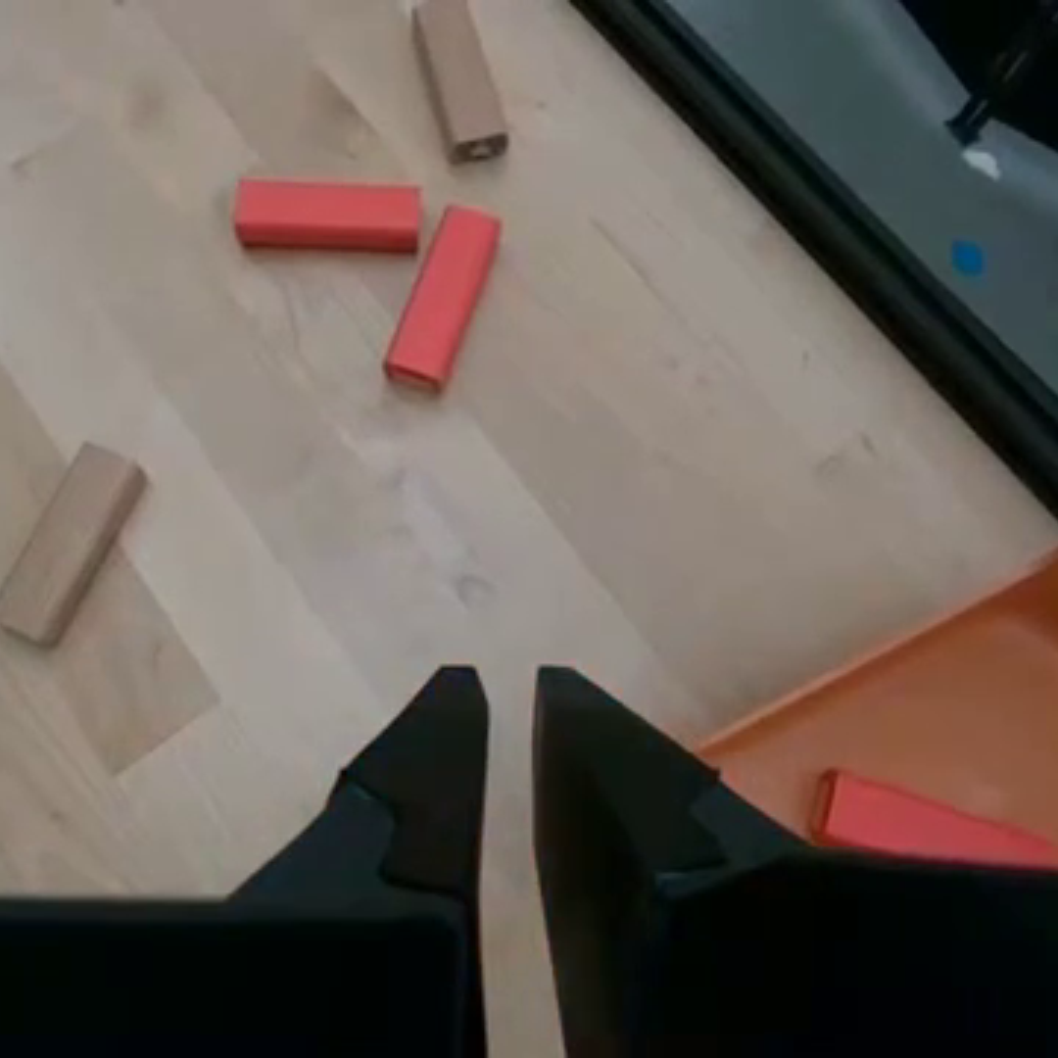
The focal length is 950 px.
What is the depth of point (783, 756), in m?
0.337
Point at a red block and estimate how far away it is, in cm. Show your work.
Location: (915, 815)
Edge pixels: (817, 806), (1038, 834)
Apparent size = √((1038 − 817)² + (834 − 806)²) = 223 px
Physical size ≈ 7.7 cm
Depth = focal length × physical size / apparent size = 950 × 7.7 / 223 = 32.8 cm
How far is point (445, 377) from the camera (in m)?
0.375
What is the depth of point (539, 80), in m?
0.421
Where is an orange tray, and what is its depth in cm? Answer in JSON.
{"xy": [1050, 692], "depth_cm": 34.0}
